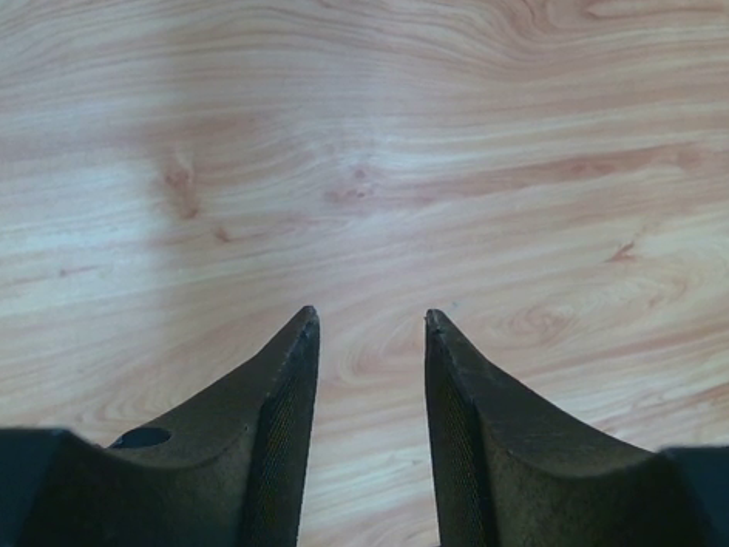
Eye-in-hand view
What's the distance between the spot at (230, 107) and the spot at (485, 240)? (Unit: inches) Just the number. 6.5
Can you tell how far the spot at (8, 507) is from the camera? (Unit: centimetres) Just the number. 3.1
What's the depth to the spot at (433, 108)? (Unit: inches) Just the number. 12.6
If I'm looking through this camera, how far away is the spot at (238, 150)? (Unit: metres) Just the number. 0.296
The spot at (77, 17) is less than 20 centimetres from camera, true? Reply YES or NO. NO
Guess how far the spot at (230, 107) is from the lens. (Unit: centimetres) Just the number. 28.7
